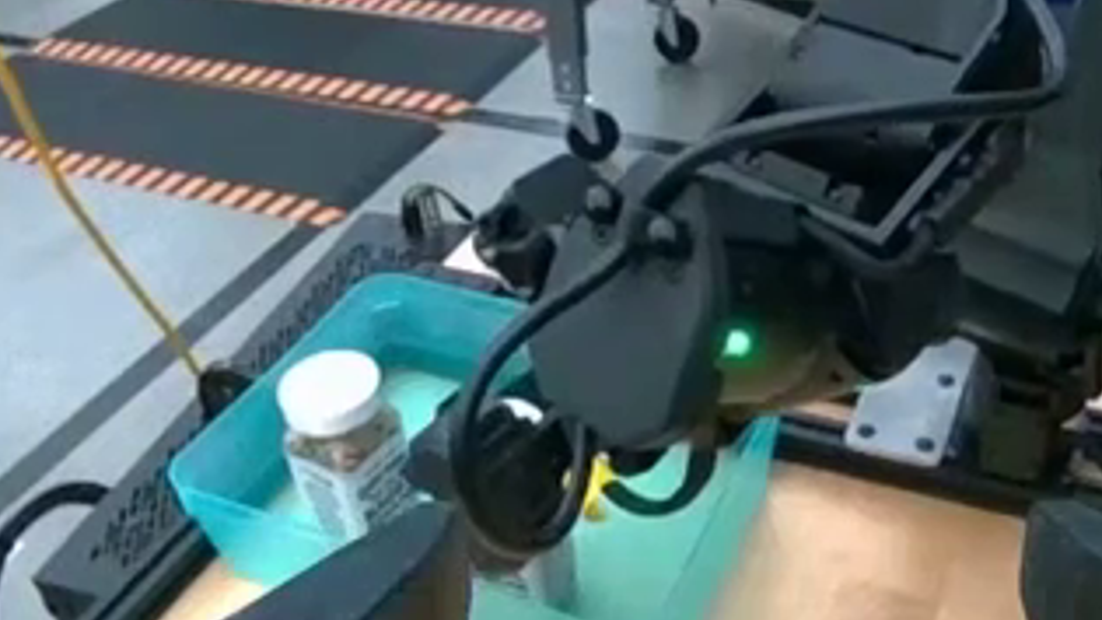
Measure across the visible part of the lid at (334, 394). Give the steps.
Physical size ~ 4.6 cm
Opposite edges: (278, 394), (379, 394)
Apparent size = 379 - 278 = 101 px
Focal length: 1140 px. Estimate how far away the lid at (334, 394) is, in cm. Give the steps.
Distance = focal length * physical size / apparent size = 1140 * 4.6 / 101 = 51.9 cm
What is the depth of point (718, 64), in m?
2.864
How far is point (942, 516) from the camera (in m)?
0.573
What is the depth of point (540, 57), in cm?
305.1
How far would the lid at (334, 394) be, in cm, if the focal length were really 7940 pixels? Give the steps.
Distance = focal length * physical size / apparent size = 7940 * 4.6 / 101 = 361.6 cm
